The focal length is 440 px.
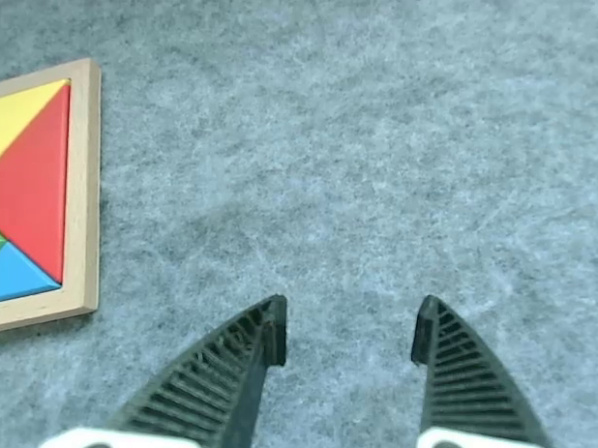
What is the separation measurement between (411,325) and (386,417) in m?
0.030

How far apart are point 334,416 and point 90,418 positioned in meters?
0.087

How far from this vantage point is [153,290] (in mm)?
169

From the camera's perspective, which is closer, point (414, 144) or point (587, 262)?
point (587, 262)

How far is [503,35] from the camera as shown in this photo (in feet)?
0.576

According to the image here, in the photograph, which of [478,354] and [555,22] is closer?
[478,354]

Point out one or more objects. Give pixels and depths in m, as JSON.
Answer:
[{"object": "tray", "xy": [85, 187], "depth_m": 0.183}]

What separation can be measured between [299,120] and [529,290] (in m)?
0.108

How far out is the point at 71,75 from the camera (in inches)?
8.13

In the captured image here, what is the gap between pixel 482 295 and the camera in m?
0.143

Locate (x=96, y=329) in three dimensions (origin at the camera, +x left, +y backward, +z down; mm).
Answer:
(77, -169, 40)

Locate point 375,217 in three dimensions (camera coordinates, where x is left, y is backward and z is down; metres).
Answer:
(-0.029, -0.161, -0.003)

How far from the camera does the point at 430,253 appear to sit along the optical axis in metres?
0.152

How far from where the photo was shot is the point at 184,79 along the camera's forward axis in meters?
0.203

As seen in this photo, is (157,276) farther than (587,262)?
Yes

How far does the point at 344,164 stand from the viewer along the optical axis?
171mm

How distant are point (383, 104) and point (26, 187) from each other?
0.153m

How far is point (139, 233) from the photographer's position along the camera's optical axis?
0.588 feet
